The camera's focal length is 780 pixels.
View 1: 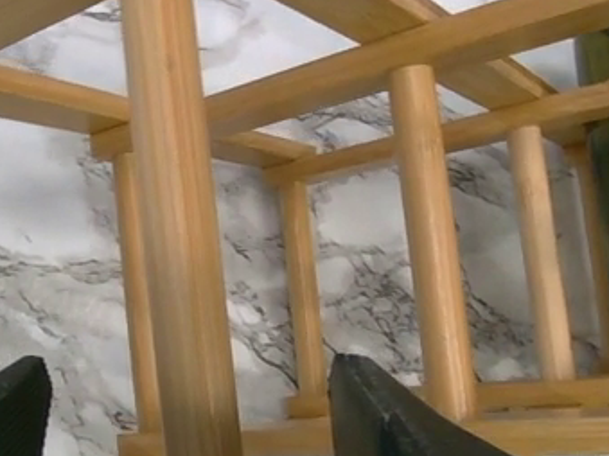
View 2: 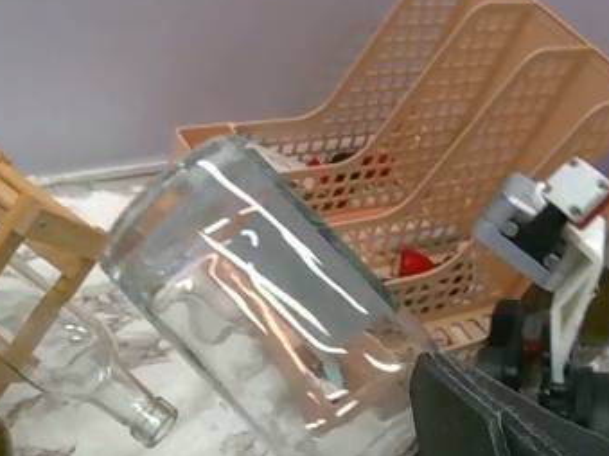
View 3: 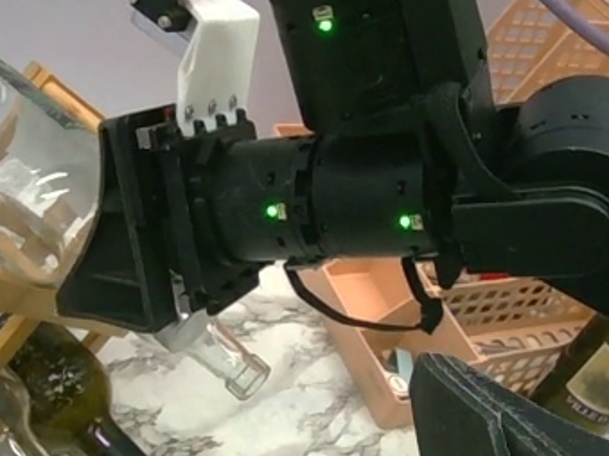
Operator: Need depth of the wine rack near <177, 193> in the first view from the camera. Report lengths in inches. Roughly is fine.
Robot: About 5 inches.
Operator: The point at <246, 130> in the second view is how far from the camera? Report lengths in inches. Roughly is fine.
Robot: About 33 inches.
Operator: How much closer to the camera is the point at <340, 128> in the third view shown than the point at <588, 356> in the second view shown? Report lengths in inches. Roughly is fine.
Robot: 12 inches.
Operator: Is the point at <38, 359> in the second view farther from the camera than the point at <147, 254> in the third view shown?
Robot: Yes.
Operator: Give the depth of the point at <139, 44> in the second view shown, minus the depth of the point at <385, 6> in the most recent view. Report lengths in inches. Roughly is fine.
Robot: 19 inches.
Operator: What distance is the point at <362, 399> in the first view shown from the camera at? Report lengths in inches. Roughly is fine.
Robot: About 5 inches.
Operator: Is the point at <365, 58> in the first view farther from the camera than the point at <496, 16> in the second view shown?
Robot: No.
